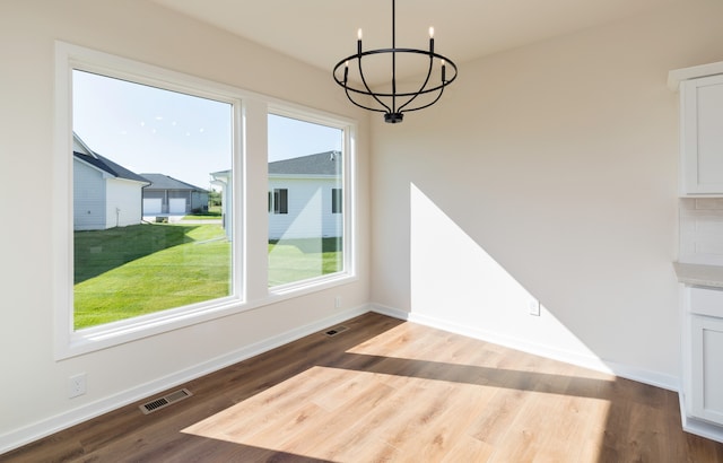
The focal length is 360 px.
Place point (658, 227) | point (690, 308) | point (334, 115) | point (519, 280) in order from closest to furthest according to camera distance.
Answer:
point (690, 308) < point (658, 227) < point (519, 280) < point (334, 115)

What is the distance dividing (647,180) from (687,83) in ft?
2.33

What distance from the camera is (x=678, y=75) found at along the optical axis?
233 centimetres

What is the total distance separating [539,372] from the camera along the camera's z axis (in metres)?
2.99

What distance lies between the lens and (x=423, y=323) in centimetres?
416

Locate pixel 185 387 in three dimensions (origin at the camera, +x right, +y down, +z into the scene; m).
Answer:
(-1.36, 1.21, 2.77)

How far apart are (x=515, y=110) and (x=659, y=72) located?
1.04m

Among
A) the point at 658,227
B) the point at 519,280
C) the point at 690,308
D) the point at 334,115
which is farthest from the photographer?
the point at 334,115

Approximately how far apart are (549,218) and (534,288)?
2.18 feet

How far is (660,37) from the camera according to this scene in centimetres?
265

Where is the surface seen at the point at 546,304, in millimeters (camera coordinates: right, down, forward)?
(1692, 668, 3268)

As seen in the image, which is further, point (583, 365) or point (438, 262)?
point (438, 262)

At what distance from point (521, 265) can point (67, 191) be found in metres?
3.63

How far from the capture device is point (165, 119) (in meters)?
2.86

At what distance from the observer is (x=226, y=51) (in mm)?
3066

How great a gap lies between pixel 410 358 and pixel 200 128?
9.08 ft

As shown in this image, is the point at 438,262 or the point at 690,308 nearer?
the point at 690,308

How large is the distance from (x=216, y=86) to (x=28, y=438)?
2.72 metres

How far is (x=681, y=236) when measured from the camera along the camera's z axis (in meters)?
2.60

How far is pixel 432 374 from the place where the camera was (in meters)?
2.98

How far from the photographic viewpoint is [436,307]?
4.05 m

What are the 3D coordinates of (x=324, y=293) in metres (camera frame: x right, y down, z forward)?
(-0.42, 0.70, 4.07)

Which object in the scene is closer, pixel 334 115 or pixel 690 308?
pixel 690 308
